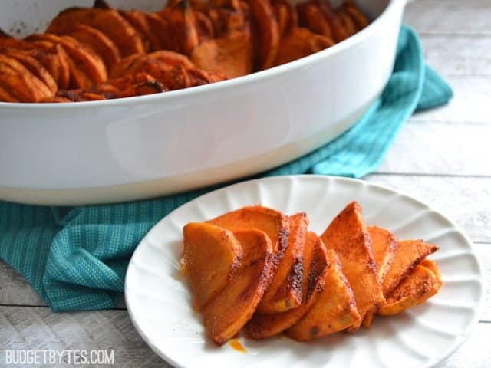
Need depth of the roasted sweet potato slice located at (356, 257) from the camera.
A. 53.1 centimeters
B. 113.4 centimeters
A
